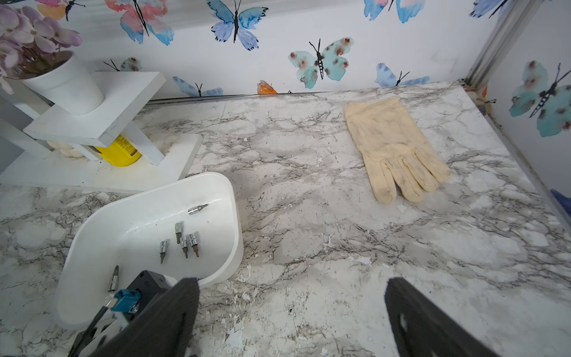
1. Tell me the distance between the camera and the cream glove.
36.9 centimetres
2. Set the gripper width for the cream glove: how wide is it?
13.0 centimetres
